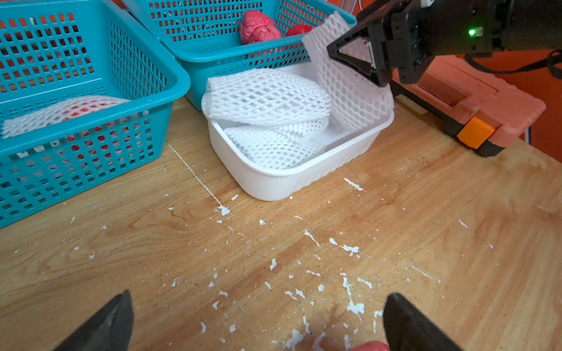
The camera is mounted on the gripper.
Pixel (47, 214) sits twenty-four centimetres from the camera.
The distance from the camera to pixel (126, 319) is nine centimetres.
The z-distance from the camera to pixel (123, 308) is nine centimetres.
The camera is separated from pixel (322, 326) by twenty-three centimetres.
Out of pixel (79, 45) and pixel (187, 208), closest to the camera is pixel (187, 208).
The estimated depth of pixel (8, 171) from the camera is eighteen centimetres.
